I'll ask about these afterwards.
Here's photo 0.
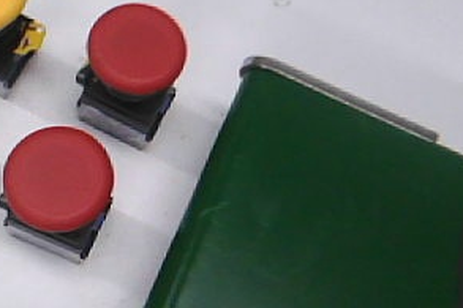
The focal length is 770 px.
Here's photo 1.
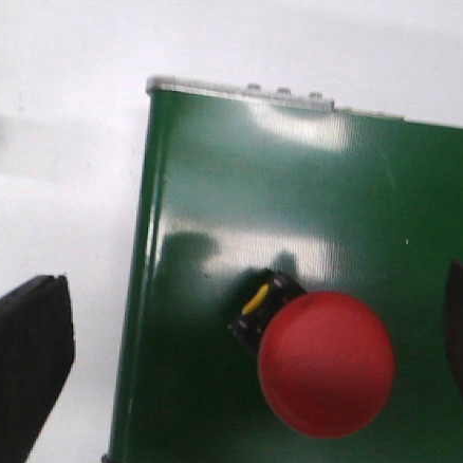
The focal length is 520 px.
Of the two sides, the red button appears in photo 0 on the left.
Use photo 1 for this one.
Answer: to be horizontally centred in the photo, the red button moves left.
